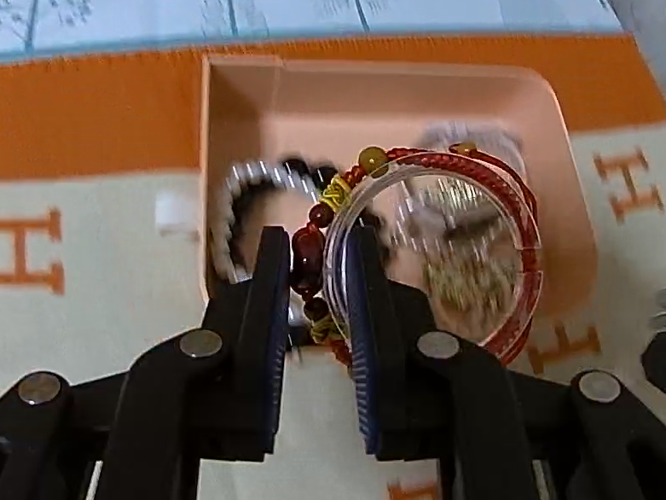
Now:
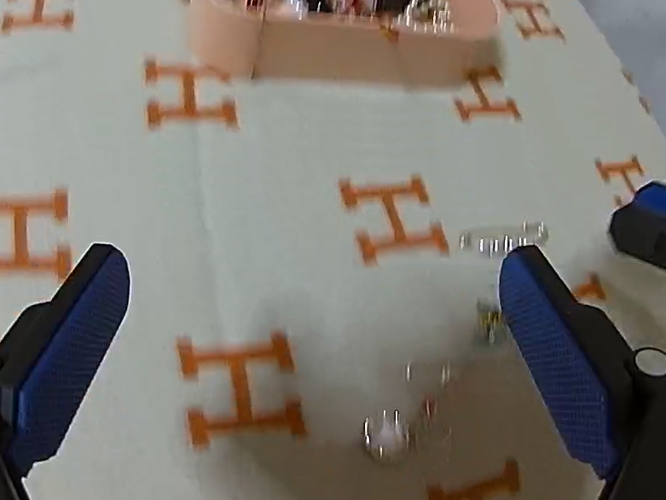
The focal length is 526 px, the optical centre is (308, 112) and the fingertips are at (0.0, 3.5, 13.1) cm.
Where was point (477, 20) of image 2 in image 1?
[571, 233]
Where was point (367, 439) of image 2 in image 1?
out of view
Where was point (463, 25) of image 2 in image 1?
[554, 250]
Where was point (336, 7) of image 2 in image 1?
[393, 242]
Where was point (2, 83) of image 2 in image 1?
out of view
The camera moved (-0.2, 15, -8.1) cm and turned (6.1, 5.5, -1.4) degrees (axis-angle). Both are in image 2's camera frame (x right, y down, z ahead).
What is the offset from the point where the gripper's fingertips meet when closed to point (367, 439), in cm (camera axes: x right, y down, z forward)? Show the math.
Match in image 1: out of view, so can't triangulate
Estimated depth ≈ 18.1 cm
Right of the camera ≈ 2.4 cm
Down from the camera ≈ 13.1 cm
Offset = (right, down, depth) − fingertips = (2.4, 13.1, 18.1) − (0.0, 3.5, 13.1) = (2.4, 9.6, 5.0) cm
Between the fingers? no
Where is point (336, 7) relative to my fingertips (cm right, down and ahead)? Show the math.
Match in image 1: (393, 242)
Lens distortion: small
Corrected for the turn = (393, 242) rotated by (-6.1, -5.5, 1.4) degrees = (340, 303)
Parallax in y = 303 − 7 = 296 px
Pixels from centre = 303 − 112 = 191 px
Depth = (focal length × move down − pixels from centre × move ahead) / parallax = (526 × 15 − 191 × (-8.1)) / 296 = (7890 − (-1547.1)) / 296 = 9437.1 / 296 = 31.9 cm
Right of the camera = (x − centre x) × depth / focal length = (336 − 308) × 31.9 / 526 = 1.7 cm
Down from the camera = (y − centre y) × depth / focal length = (7 − 112) × 31.9 / 526 = -6.4 cm
Offset = (right, down, depth) − fingertips = (1.7, -6.4, 31.9) − (0.0, 3.5, 13.1) = (1.7, -9.9, 18.8) cm
Between the fingers? no
